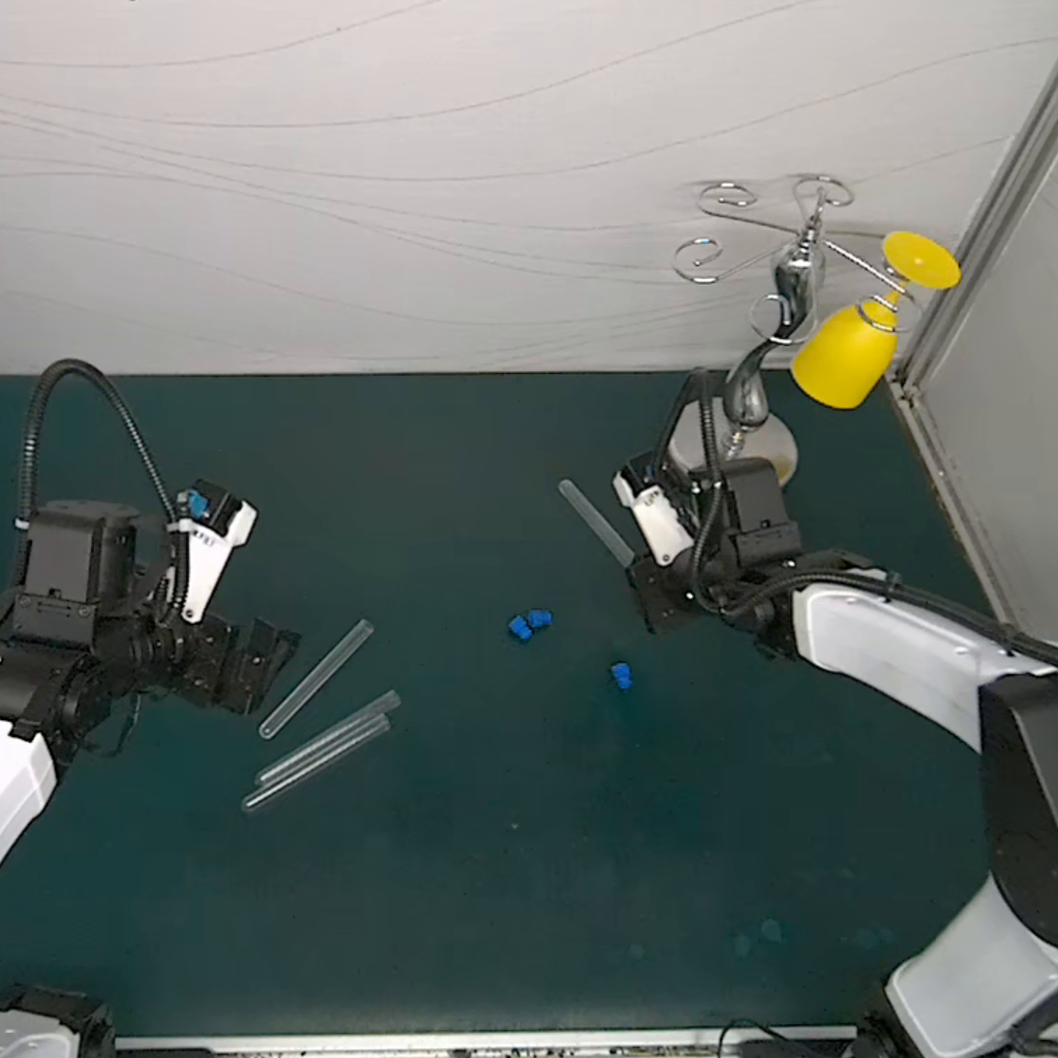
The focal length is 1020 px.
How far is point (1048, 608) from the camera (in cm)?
104.1
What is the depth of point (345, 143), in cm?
102.7
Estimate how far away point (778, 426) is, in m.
1.163
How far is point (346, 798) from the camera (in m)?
0.905
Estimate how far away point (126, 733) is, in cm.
68.7
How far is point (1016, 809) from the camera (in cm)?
49.7
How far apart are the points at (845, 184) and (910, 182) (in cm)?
10.7
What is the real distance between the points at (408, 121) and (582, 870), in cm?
70.8
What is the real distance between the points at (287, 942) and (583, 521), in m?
0.469
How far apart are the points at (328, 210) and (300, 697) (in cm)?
51.2
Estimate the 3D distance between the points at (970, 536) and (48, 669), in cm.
101.7
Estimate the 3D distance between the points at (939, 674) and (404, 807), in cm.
48.3
